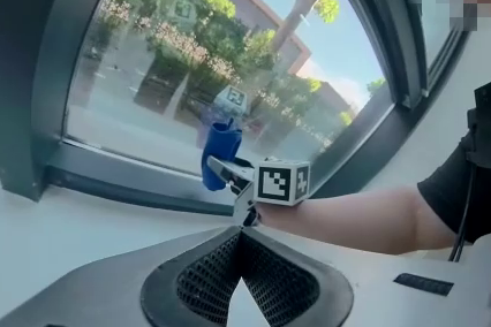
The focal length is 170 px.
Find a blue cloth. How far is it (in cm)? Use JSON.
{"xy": [224, 138], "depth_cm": 33.4}
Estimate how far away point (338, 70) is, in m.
0.439
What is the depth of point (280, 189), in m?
0.255
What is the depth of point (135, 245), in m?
0.263
